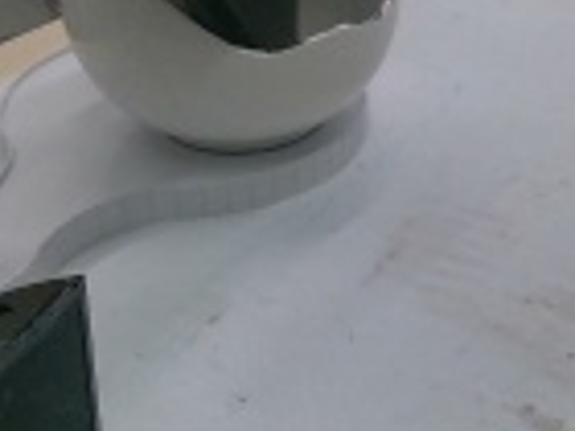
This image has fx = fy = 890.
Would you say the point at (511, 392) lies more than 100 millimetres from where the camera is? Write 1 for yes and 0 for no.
1
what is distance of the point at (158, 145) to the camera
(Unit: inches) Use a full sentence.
The estimated depth of the point at (158, 145) from the camera is 15.4 inches.
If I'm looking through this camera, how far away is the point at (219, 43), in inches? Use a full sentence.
The point at (219, 43) has a depth from the camera of 13.0 inches.
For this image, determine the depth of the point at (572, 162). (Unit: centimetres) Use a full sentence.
From the viewpoint of this photo, the point at (572, 162) is 39.9 centimetres away.
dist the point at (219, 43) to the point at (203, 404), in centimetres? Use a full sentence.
Going straight from the point at (219, 43) to the point at (203, 404) covers 13.1 centimetres.
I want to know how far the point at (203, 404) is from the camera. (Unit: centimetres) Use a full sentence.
The point at (203, 404) sits 27.9 centimetres from the camera.
